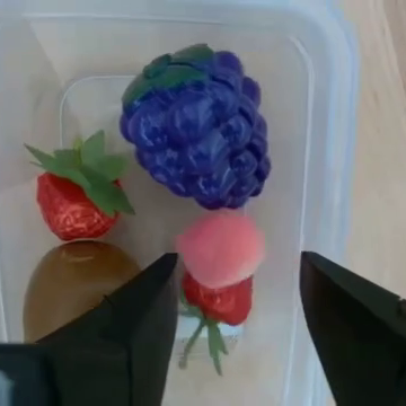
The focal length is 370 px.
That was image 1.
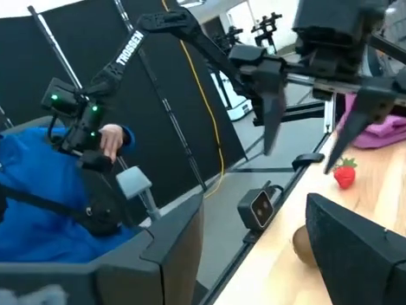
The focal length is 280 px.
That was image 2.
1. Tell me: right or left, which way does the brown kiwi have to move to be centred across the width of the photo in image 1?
Right
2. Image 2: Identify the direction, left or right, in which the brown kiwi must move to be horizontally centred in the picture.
Left
